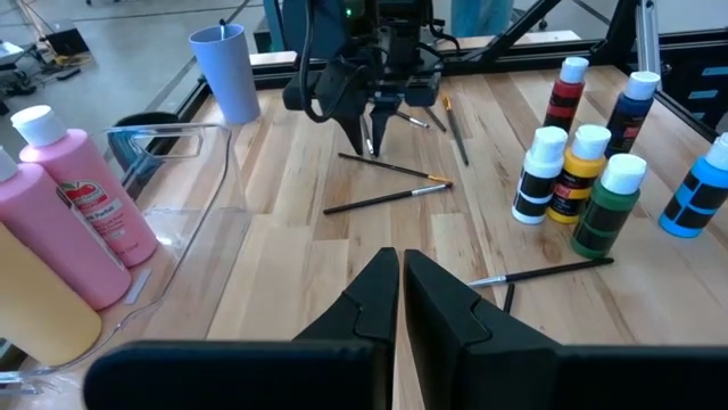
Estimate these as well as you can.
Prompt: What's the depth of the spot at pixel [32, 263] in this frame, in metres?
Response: Roughly 0.265 m.

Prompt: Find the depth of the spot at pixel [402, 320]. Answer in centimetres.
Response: The camera is 31.2 cm from the spot at pixel [402, 320].

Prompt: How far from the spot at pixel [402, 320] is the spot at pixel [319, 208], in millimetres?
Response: They're about 169 mm apart.

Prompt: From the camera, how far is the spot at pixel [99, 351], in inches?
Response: That's 12.1 in.

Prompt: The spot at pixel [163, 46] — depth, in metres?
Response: The depth is 3.644 m.

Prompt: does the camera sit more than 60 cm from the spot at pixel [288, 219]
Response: No.

